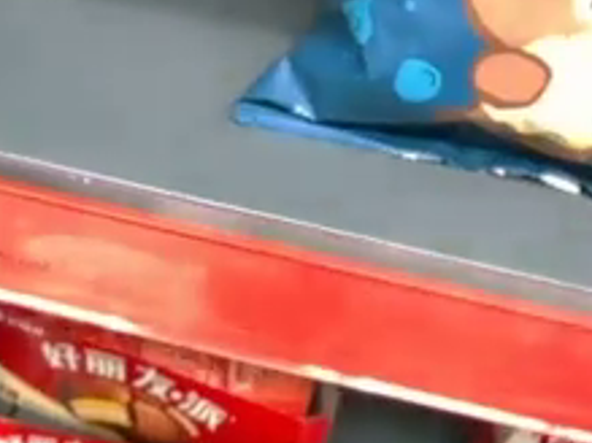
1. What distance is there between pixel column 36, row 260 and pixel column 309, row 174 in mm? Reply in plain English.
The distance separating pixel column 36, row 260 and pixel column 309, row 174 is roughly 96 millimetres.
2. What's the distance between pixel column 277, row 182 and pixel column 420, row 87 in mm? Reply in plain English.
As the crow flies, pixel column 277, row 182 to pixel column 420, row 87 is 57 millimetres.
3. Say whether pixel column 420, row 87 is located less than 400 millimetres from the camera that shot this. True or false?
true
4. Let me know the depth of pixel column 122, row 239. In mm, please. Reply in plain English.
From the lens, pixel column 122, row 239 is about 283 millimetres away.
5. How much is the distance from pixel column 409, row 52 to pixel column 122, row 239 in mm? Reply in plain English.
Straight-line distance, pixel column 409, row 52 to pixel column 122, row 239: 110 millimetres.
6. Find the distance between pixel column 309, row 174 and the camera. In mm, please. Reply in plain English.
The range from the camera to pixel column 309, row 174 is 307 millimetres.
